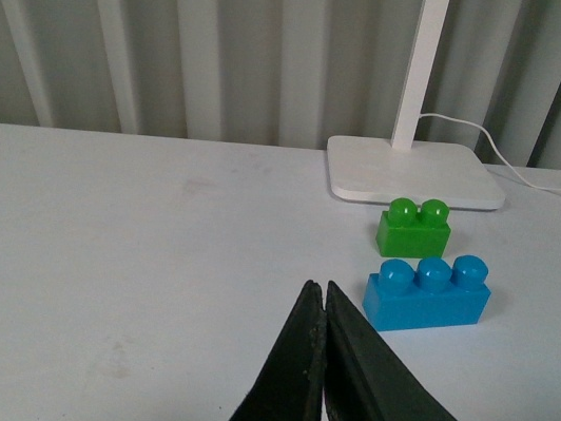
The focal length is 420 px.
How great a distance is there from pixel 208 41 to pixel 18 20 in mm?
292

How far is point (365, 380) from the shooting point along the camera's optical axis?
0.068 m

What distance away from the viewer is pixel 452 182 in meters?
0.557

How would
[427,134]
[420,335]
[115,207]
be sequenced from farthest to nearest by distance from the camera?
[427,134] → [115,207] → [420,335]

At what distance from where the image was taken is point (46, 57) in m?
0.675

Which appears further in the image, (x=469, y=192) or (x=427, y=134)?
(x=427, y=134)

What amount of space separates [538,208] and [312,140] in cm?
33.5

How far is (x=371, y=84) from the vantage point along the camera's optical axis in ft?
2.180

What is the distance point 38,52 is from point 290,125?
16.44 inches

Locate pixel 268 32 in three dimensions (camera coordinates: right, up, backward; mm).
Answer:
(-18, 267, -632)

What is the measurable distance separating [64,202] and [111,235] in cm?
10.3

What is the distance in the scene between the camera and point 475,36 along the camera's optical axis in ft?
1.973

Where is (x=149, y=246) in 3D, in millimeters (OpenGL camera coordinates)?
(-142, -39, -452)

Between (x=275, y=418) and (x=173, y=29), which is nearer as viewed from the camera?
(x=275, y=418)

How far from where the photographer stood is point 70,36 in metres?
0.662

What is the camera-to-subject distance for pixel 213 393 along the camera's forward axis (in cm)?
30.8

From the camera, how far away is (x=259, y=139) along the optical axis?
72.2 centimetres

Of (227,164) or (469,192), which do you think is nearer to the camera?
(469,192)

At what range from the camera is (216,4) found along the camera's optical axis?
598 mm

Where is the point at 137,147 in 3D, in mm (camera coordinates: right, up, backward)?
(-224, 99, -659)

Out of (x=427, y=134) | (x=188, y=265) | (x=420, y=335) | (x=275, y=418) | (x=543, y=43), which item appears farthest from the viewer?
(x=427, y=134)

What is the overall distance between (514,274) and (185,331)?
0.335m

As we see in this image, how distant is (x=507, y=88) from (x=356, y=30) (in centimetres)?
25.0
